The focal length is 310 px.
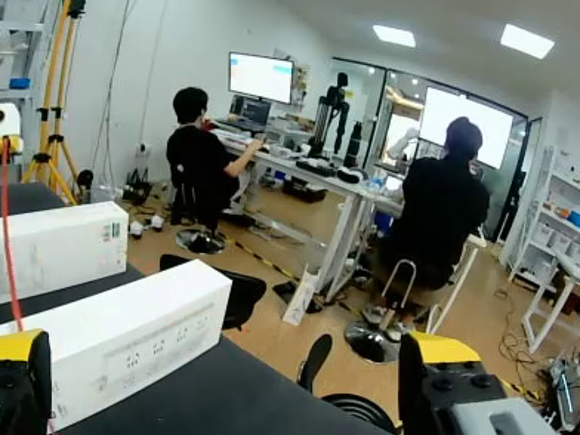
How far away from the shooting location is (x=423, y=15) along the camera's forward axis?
113.03 inches

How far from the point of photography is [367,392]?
1.345m

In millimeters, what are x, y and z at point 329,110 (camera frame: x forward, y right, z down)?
(3909, 550, -1382)

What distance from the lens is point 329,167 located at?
191.8 centimetres

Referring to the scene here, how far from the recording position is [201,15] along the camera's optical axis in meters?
2.715

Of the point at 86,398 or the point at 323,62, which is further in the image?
the point at 323,62

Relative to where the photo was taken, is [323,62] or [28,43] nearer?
[28,43]

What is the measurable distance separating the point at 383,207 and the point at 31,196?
5.331 feet

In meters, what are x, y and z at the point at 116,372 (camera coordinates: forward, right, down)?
(0.240, -0.159, 0.154)

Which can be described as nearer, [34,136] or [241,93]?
[34,136]

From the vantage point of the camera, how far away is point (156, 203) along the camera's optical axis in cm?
261.4

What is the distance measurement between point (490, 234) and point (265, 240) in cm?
439.5

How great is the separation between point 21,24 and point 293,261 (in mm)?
2473

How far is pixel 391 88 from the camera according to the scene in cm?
536.5

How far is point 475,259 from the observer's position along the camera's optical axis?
12.216 ft

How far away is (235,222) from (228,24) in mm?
2330

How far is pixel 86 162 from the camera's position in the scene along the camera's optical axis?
2261 mm
